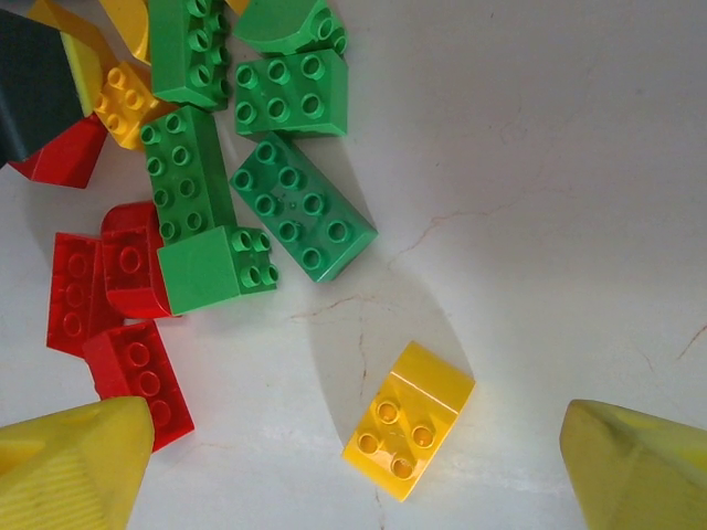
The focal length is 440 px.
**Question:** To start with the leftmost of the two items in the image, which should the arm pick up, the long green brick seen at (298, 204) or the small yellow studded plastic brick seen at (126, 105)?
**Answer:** the small yellow studded plastic brick

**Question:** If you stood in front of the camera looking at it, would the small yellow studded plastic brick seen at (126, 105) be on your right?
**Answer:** yes

